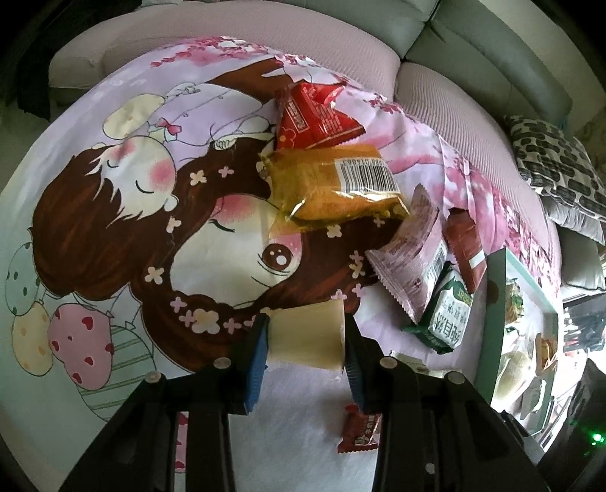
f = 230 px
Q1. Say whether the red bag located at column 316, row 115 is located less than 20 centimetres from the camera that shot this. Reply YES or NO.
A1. YES.

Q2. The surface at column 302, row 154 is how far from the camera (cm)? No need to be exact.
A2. 13 centimetres.

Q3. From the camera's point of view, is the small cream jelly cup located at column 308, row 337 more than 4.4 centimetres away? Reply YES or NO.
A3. YES.

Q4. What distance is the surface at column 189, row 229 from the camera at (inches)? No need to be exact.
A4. 5 inches.

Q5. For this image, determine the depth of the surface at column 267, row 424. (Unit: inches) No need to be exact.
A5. 5 inches.

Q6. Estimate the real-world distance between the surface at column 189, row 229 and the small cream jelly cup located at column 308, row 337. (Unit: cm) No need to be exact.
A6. 10 centimetres.

